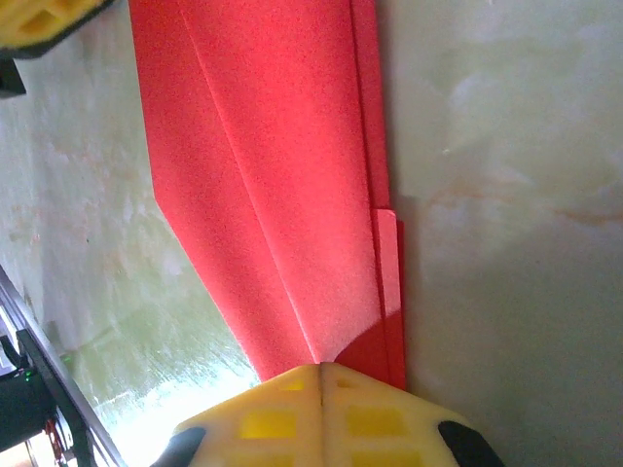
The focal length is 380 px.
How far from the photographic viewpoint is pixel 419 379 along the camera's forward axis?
3.01 inches

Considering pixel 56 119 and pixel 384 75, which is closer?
pixel 384 75

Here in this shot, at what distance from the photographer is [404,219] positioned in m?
0.072

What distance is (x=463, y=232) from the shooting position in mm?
64

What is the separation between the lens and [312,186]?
0.082 meters

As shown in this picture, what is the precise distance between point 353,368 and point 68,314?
0.271 m

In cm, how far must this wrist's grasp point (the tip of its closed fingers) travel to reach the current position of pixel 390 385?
2.1

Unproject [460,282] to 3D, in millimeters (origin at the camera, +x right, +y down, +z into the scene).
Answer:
(26, 9, 66)

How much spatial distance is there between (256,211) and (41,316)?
369 millimetres

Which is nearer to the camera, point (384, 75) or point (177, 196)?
point (384, 75)

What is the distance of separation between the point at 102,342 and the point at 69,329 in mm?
81

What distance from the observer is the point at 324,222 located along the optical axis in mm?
82

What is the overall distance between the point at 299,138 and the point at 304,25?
0.022 meters

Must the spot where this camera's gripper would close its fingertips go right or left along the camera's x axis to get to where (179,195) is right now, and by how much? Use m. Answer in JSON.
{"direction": "left", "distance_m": 0.046}

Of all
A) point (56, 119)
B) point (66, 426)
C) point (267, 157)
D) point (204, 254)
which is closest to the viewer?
point (267, 157)

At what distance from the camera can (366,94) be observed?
70 millimetres

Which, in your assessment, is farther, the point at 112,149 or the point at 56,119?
the point at 56,119

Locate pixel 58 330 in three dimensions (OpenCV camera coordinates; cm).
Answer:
(-21.3, 8.0, 31.3)

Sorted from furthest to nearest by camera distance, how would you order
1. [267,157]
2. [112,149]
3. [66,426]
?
[66,426]
[112,149]
[267,157]

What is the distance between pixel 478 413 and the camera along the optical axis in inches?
2.71

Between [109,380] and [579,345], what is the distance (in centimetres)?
25.8

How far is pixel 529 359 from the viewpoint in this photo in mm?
61

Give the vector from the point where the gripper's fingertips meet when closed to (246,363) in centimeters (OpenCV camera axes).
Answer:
(-2.3, 0.5, 2.8)

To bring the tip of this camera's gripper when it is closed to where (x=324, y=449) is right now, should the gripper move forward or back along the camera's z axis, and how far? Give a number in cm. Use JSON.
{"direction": "back", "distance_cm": 3.5}

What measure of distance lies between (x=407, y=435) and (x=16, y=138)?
34.5 cm

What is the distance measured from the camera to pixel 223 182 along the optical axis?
107 mm

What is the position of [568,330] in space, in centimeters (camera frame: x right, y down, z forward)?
(3.8, 1.4, 5.6)
